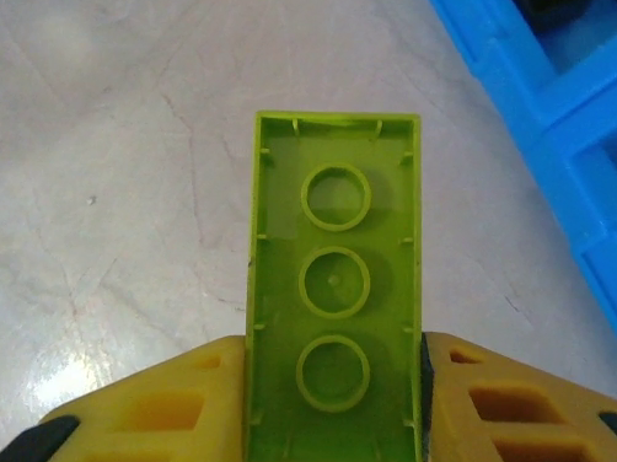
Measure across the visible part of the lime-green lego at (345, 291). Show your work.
Actual size ≈ 3.0 cm
Edges: (249, 290), (419, 293)
Size in pixels = √((419 − 249)² + (293 − 290)²) = 170 px
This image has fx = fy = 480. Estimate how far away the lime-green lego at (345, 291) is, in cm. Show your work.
Distance from the camera = focal length × actual size / size in pixels = 480 × 3.0 / 170 = 8.5 cm
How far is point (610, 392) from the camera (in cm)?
19.5
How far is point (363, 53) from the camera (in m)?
0.249
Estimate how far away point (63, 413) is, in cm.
6.4
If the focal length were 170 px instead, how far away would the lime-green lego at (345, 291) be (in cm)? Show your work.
Distance from the camera = focal length × actual size / size in pixels = 170 × 3.0 / 170 = 3.0 cm
